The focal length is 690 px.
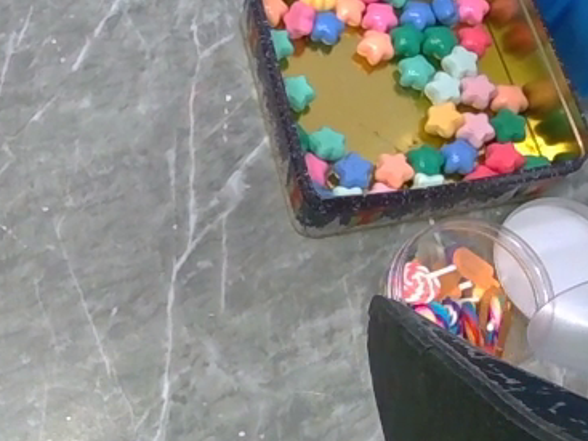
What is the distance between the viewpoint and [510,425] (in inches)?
3.42

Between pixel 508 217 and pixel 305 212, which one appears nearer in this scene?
pixel 305 212

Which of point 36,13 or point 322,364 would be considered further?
point 36,13

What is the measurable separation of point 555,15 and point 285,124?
8.03 inches

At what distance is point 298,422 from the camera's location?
38.7 centimetres

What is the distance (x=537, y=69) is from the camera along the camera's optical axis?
1.493 ft

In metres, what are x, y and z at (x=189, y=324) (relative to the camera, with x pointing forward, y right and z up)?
(0.394, -0.061, -0.060)

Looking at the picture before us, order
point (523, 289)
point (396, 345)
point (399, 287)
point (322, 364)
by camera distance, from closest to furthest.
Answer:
point (396, 345) → point (399, 287) → point (322, 364) → point (523, 289)

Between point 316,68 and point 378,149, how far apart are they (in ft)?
0.23

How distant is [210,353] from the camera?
0.39 metres

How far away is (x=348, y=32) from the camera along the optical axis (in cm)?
48.0

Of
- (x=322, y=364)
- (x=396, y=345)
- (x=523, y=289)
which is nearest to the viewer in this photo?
(x=396, y=345)

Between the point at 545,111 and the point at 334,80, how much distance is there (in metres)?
0.13

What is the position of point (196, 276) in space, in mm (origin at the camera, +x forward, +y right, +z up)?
(404, -58, -33)

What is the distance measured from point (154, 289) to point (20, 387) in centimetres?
9.3

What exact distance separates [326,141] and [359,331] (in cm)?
11.5

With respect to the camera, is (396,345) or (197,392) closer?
(396,345)

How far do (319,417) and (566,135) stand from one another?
0.23 metres

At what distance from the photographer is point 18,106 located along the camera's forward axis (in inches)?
16.57

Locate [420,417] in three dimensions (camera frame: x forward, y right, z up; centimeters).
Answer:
(11.9, 2.1, -3.3)

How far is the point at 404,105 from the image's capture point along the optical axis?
46.8cm

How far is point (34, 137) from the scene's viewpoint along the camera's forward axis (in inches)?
16.37

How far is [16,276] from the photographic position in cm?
38.4
